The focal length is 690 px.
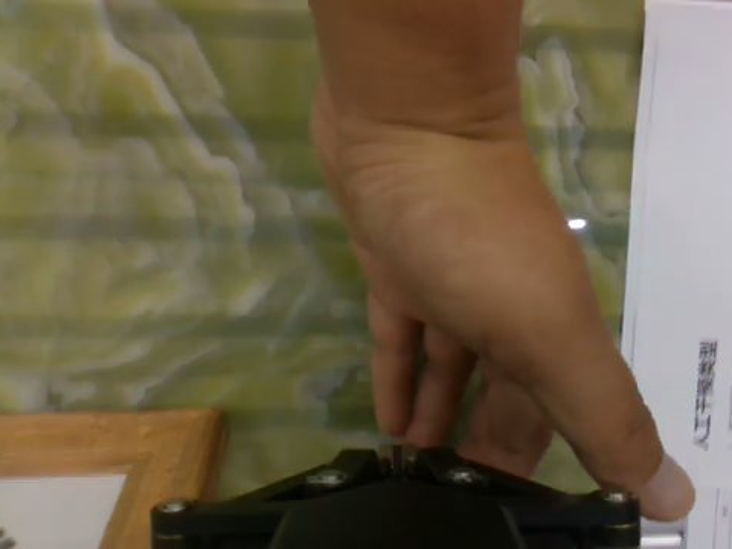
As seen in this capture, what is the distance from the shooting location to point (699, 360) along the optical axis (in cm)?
29.6

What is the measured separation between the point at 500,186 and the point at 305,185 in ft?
0.41

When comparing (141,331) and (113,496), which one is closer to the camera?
(113,496)

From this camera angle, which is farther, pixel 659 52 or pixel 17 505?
pixel 659 52

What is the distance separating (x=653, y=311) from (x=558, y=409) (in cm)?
13.8

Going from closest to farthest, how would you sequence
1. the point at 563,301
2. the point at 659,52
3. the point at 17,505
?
the point at 563,301
the point at 17,505
the point at 659,52

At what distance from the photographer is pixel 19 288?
0.28m

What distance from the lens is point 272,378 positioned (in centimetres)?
28.9

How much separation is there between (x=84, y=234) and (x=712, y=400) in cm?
27.4

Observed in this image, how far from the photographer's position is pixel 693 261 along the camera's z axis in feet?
0.95

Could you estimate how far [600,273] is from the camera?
0.946 ft

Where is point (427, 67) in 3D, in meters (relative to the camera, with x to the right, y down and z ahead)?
(0.014, -0.047, 0.156)

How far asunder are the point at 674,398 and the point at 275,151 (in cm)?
20.2

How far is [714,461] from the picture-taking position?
0.30m

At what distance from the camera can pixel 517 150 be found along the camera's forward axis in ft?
0.57

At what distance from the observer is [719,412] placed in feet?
0.98

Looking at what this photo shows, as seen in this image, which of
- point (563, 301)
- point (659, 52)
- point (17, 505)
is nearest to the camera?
point (563, 301)

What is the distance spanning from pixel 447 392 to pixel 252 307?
0.288 feet

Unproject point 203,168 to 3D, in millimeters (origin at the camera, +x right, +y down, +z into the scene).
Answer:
(-63, -42, 275)

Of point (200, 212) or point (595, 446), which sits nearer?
point (595, 446)

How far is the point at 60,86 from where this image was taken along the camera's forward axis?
0.27m

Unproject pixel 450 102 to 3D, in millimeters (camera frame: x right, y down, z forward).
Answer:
(20, -41, 163)

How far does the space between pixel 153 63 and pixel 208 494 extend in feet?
0.53
